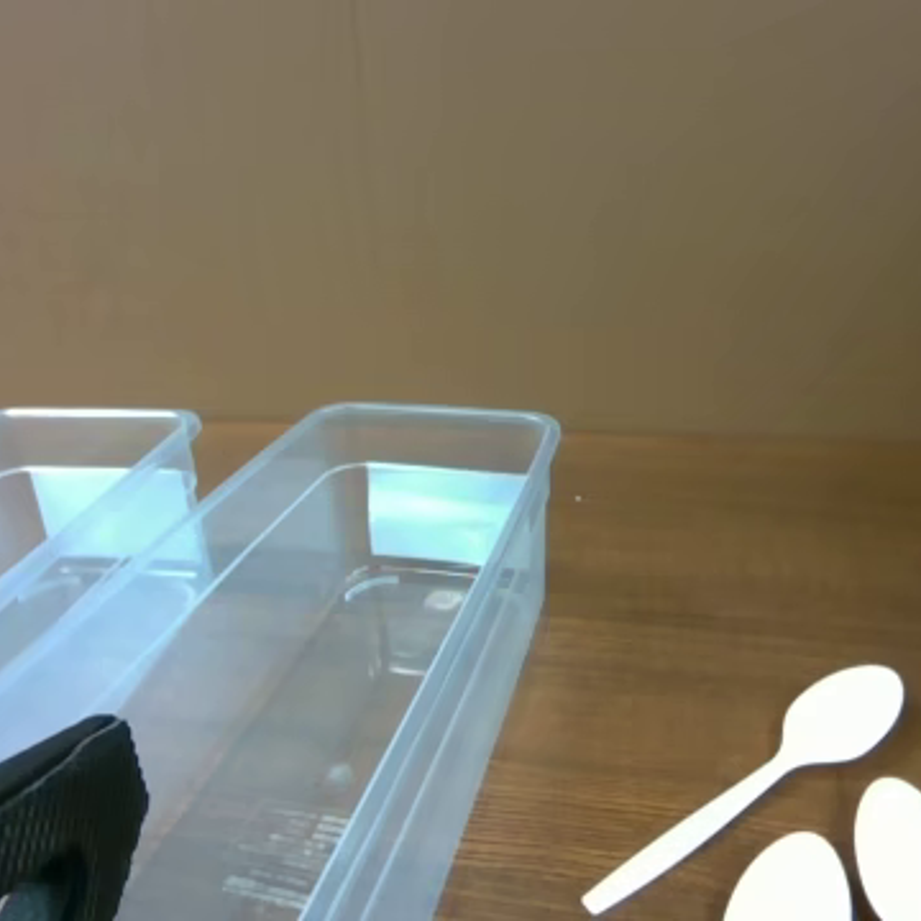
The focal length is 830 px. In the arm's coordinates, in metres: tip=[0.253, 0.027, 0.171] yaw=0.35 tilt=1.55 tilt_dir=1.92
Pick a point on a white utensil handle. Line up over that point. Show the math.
White utensil handle: pixel (694, 830)
Spot straight below the gripper: below the picture
Error right in the picture ≈ 0.052 m
Error up in the picture ≈ 0.147 m
Picture right, in the arm's axes = (cos(yaw), sin(yaw)) = (cos(0.35), sin(0.35)) = (0.939, 0.343)
Picture up, in the arm's axes = (-sin(yaw), cos(yaw)) = (-0.343, 0.939)
Move = error right * picture right + error up * picture up = 0.052 * (0.939, 0.343) + 0.147 * (-0.343, 0.939) = (-0.002, 0.156) m
Goal = tip + move = (0.253, 0.027) + (-0.002, 0.156) = (0.251, 0.183) m
Length of the move = sqrt((-0.002)^2 + 0.156^2) = 0.156 m
Already lined up (within 0.02 m)? 0.156 >= 0.02, so no
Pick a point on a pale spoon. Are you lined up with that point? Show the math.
Pale spoon: pixel (791, 883)
Spot straight below the gripper: below the picture
Error right in the picture ≈ 0.081 m
Error up in the picture ≈ 0.122 m
Picture right, in the arm's axes = (cos(yaw), sin(yaw)) = (cos(0.35), sin(0.35)) = (0.939, 0.343)
Picture up, in the arm's axes = (-sin(yaw), cos(yaw)) = (-0.343, 0.939)
Move = error right * picture right + error up * picture up = 0.081 * (0.939, 0.343) + 0.122 * (-0.343, 0.939) = (0.034, 0.142) m
Goal = tip + move = (0.253, 0.027) + (0.034, 0.142) = (0.287, 0.169) m
Length of the move = sqrt(0.034^2 + 0.142^2) = 0.146 m
Lined up (within 0.02 m)? 0.146 >= 0.02, so no
